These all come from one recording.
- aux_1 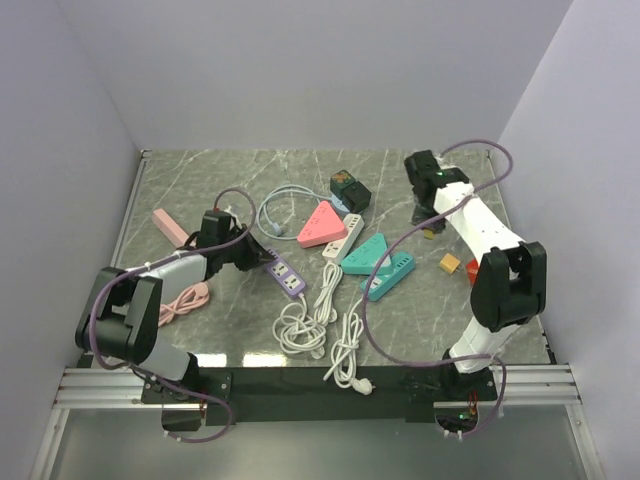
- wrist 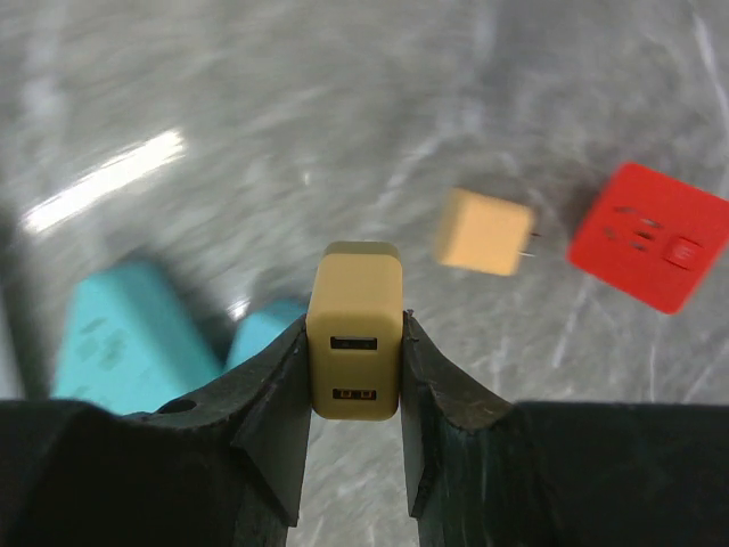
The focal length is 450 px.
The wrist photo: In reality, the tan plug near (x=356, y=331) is three centimetres wide.
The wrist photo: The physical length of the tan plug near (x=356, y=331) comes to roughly six centimetres.
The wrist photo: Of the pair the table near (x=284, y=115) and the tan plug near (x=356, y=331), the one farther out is the table.
